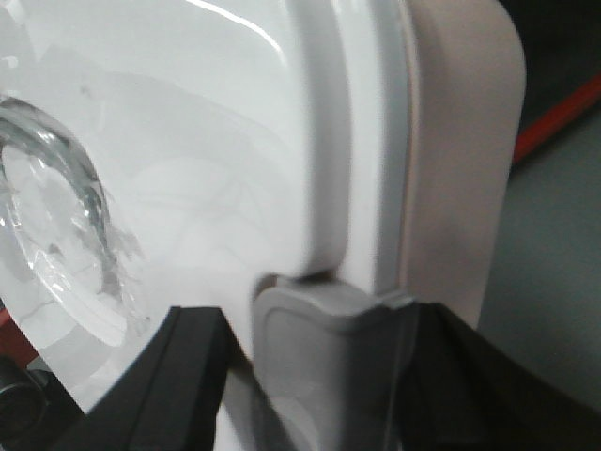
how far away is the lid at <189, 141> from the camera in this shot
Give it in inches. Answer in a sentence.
The lid at <189, 141> is at a depth of 4.2 inches.

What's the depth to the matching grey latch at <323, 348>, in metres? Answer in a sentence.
The range from the camera to the matching grey latch at <323, 348> is 0.091 metres.

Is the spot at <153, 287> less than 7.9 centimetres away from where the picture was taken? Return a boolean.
false

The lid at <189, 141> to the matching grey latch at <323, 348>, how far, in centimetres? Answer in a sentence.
The distance of the lid at <189, 141> from the matching grey latch at <323, 348> is about 5.5 centimetres.

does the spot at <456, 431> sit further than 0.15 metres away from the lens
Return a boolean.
false

